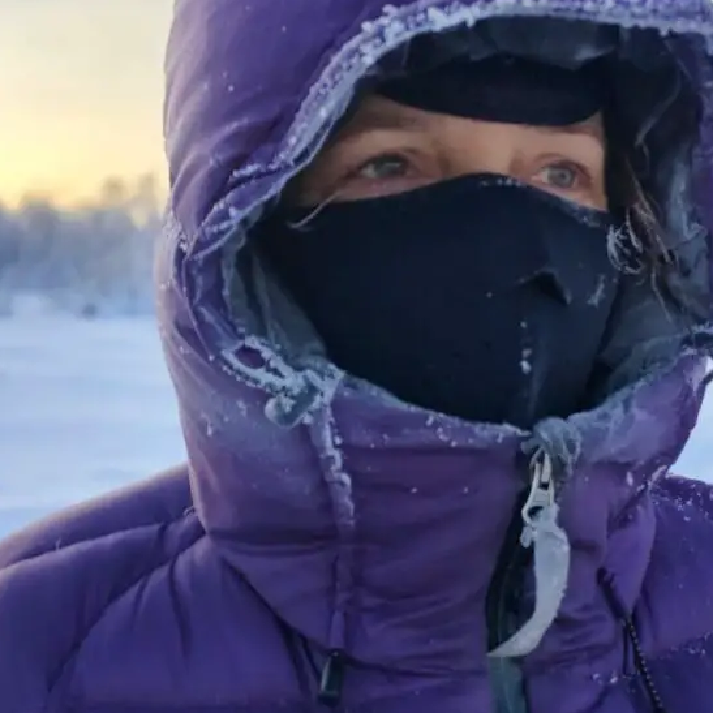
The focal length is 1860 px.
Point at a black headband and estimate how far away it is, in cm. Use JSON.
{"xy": [503, 91], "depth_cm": 72.3}
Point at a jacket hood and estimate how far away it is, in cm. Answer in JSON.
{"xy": [297, 73], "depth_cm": 67.1}
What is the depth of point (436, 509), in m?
0.664
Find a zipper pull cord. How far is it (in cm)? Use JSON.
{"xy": [545, 558], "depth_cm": 67.1}
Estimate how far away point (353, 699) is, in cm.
66.7
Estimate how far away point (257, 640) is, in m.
0.674
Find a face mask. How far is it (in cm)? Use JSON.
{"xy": [456, 295], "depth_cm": 70.9}
